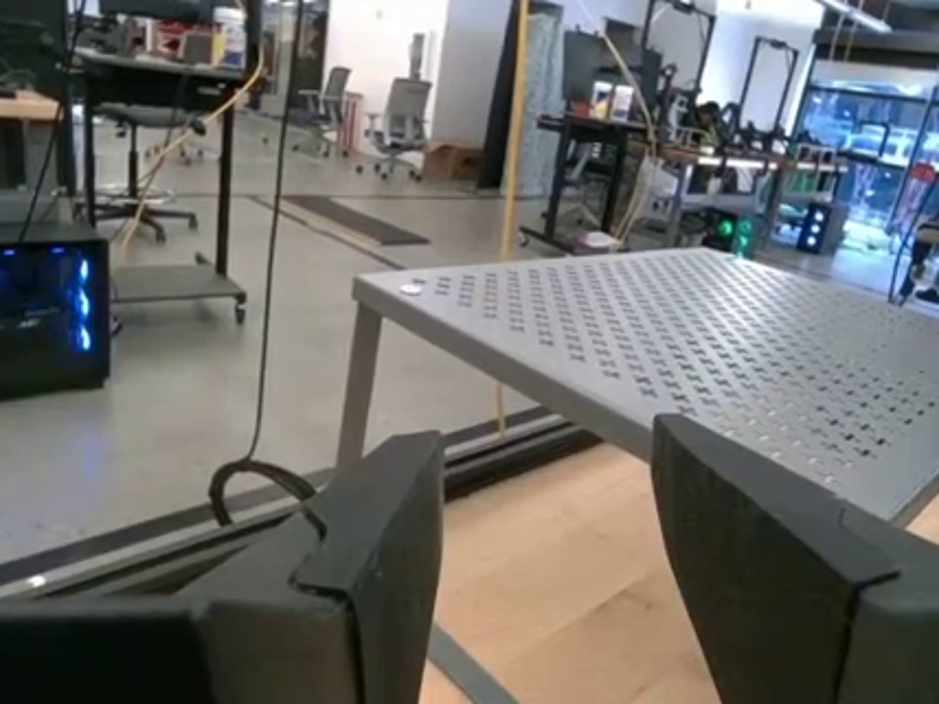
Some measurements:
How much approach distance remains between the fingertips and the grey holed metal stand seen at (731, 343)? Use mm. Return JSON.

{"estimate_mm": 197}

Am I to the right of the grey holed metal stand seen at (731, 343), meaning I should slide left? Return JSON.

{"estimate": false}

